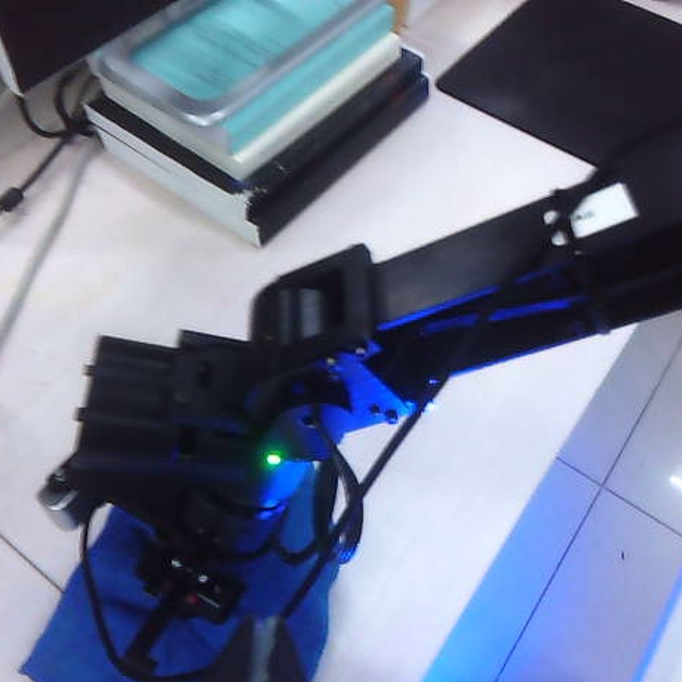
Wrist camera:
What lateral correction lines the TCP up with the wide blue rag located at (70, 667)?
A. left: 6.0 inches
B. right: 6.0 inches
A. left: 6.0 inches
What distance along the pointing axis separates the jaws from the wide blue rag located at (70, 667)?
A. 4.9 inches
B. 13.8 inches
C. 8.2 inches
C. 8.2 inches
